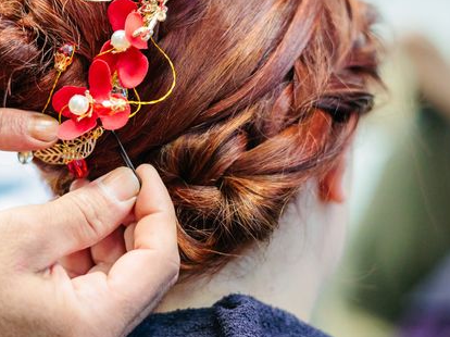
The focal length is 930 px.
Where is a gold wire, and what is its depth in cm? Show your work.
Location: (172, 85)
Endpoints: (135, 113), (169, 57)
Apparent span = √((169 - 135)² + (113 - 57)²) = 66 px
Physical span ≈ 2.7 cm
Depth = focal length · physical span / apparent span = 930 · 2.7 / 66 = 38.0 cm
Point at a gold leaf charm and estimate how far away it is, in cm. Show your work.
Location: (70, 149)
Endpoints: (40, 160), (103, 132)
Apparent span = √((103 - 40)² + (160 - 132)²) = 69 px
Physical span ≈ 2.9 cm
Depth = focal length · physical span / apparent span = 930 · 2.9 / 69 = 39.1 cm
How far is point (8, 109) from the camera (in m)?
0.385
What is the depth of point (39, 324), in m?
0.360
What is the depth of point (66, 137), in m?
0.381
